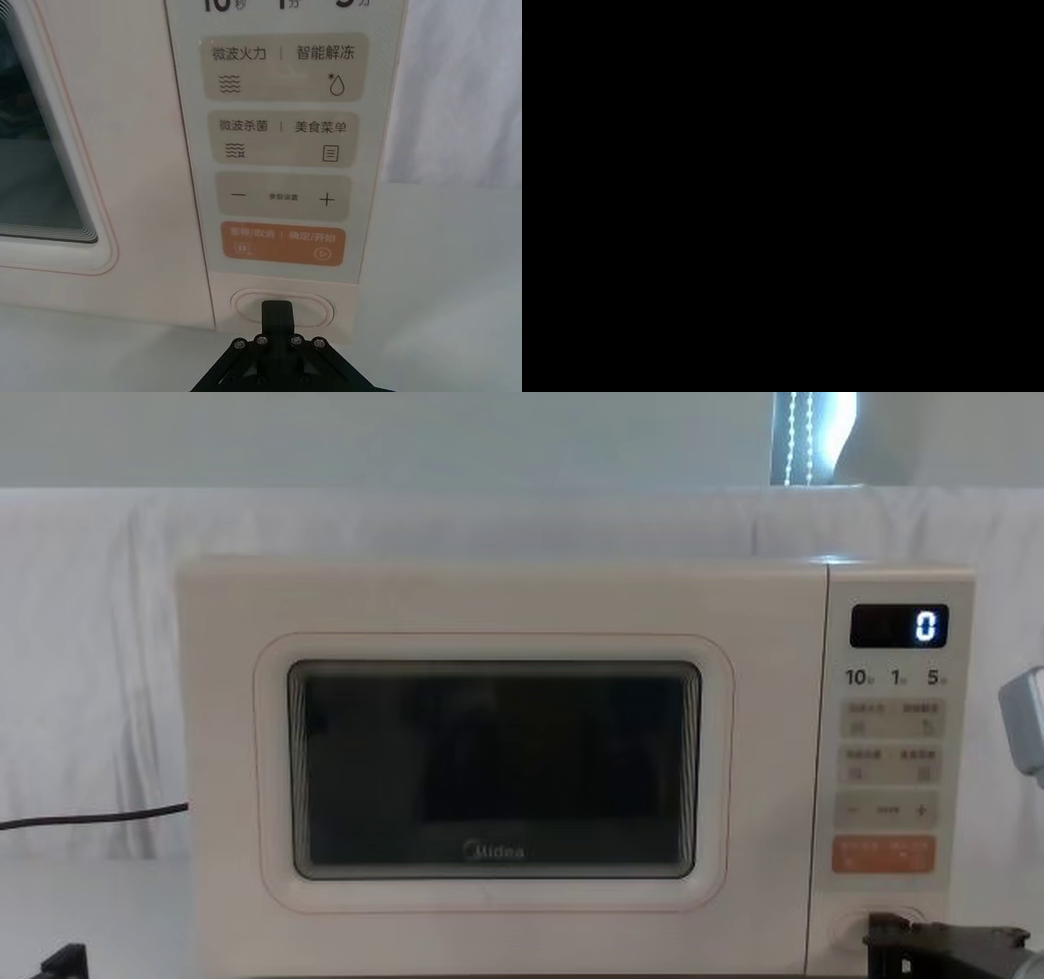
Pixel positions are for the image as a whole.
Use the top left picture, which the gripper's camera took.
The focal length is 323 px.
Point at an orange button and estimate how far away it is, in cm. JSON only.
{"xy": [281, 242], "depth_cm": 15.3}
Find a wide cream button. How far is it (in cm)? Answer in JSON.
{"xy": [317, 306], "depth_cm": 17.4}
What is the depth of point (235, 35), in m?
0.110
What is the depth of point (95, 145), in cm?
14.4
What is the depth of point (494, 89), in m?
0.372
